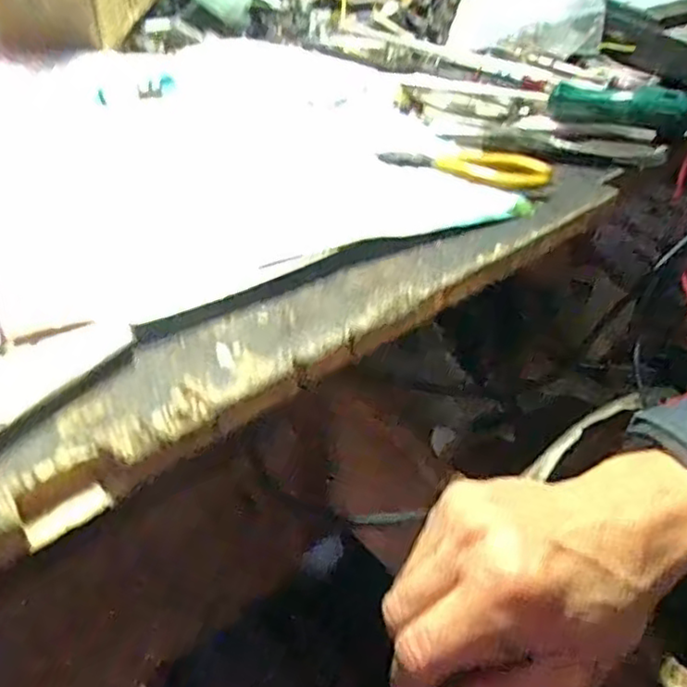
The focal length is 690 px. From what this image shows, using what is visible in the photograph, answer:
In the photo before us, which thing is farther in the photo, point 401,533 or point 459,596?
point 401,533

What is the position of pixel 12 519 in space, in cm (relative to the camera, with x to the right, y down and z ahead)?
(-11.1, 5.9, 23.3)

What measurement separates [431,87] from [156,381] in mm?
352

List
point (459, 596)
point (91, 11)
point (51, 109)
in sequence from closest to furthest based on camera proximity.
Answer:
point (459, 596) → point (51, 109) → point (91, 11)

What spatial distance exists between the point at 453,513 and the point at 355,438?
32.5cm

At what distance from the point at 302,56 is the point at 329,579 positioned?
0.47 metres

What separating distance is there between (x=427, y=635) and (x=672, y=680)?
11.4 centimetres

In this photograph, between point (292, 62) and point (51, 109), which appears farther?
point (292, 62)

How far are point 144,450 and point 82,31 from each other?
1.379ft

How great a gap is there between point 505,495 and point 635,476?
0.230ft

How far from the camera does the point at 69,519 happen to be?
250mm

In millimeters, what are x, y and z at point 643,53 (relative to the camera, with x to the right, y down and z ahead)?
(240, -232, 553)

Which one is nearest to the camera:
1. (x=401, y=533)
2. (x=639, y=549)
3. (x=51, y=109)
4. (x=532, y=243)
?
(x=639, y=549)

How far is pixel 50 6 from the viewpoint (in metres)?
0.53

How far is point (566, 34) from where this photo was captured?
567mm

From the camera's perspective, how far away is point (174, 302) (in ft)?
1.64

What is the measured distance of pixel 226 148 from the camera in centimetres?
51.5

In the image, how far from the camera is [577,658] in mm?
269

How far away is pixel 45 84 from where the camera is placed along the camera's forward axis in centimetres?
49.0

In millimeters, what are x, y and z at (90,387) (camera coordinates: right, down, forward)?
(-100, 17, 275)

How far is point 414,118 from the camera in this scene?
0.50 metres

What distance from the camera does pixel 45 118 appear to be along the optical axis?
18.59 inches

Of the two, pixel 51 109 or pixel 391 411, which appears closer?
pixel 51 109
